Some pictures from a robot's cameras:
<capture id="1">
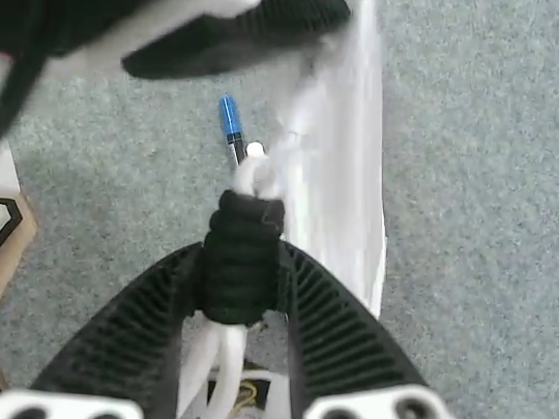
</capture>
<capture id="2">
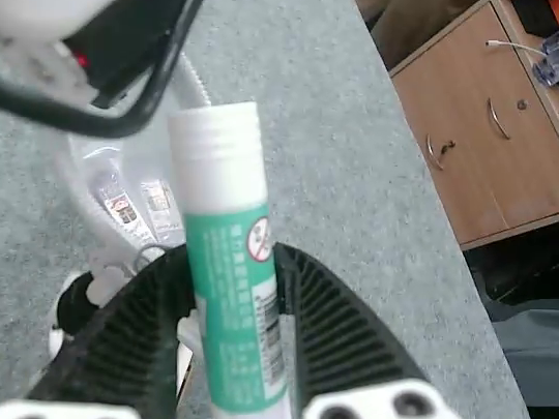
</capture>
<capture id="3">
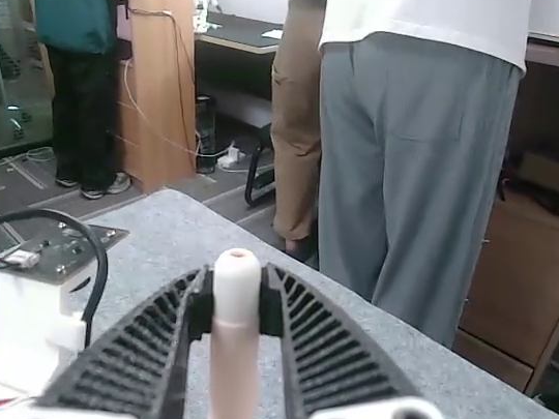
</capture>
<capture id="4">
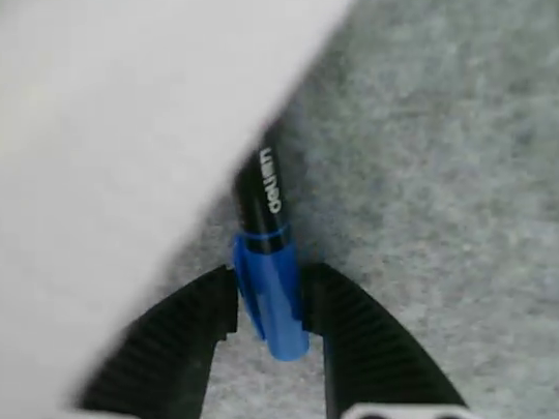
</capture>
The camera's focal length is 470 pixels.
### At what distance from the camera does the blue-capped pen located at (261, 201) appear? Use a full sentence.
From the viewpoint of this photo, the blue-capped pen located at (261, 201) is 95 mm away.

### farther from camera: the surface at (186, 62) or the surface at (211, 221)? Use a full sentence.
Between the surface at (186, 62) and the surface at (211, 221), the one lying at greater depth is the surface at (211, 221).

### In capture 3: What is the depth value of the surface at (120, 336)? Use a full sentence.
Measured from the camera, the surface at (120, 336) is 95 mm away.

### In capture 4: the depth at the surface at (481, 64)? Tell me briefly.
The surface at (481, 64) is at a depth of 77 mm.

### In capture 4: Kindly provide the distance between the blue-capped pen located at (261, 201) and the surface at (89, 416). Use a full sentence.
Taking depth into account, the blue-capped pen located at (261, 201) and the surface at (89, 416) are 48 mm apart.

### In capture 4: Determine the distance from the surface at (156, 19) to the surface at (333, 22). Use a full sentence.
Taking depth into account, the surface at (156, 19) and the surface at (333, 22) are 30 mm apart.

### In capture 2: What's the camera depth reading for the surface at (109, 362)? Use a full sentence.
From where the picture was taken, the surface at (109, 362) is about 90 mm away.

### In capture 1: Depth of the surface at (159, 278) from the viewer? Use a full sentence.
Along the camera's viewing axis, the surface at (159, 278) is 115 mm out.

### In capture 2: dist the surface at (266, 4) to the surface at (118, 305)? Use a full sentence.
Measured in 3D, the distance from the surface at (266, 4) to the surface at (118, 305) is 409 mm.

